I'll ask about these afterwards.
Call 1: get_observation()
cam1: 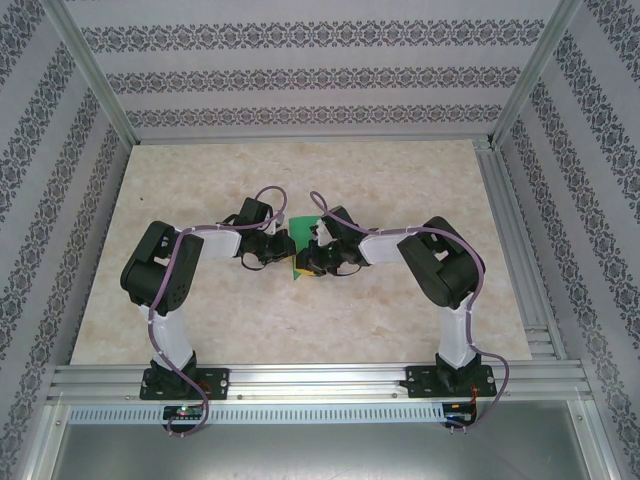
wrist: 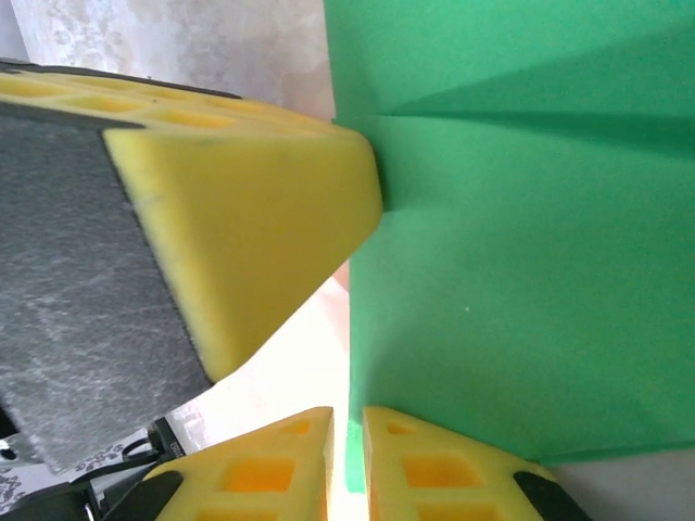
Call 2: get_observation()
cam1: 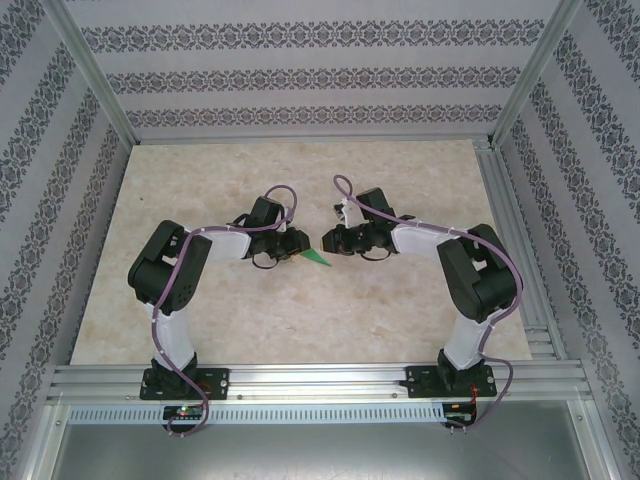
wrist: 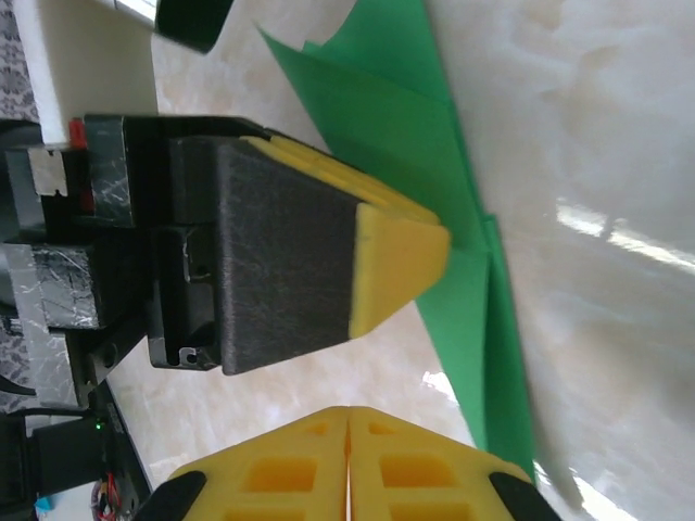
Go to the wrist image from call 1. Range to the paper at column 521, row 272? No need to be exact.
6 cm

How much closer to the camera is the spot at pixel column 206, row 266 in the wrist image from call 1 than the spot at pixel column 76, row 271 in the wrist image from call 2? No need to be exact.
3 cm

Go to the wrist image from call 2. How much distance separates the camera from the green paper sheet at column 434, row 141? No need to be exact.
14 cm

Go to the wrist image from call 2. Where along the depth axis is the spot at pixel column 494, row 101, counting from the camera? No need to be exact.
13 cm

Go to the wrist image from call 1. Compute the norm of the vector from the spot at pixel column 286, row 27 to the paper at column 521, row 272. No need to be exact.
7 cm

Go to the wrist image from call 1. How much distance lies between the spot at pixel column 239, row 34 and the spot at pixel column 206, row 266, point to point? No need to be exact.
8 cm

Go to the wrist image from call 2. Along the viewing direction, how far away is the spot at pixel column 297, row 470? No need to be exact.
7 cm

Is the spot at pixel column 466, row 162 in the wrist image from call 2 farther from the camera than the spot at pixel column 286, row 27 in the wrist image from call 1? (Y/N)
Y

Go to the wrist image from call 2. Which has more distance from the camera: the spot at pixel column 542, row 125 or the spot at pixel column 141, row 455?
the spot at pixel column 141, row 455

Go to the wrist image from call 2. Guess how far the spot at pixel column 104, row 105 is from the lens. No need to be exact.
10 cm

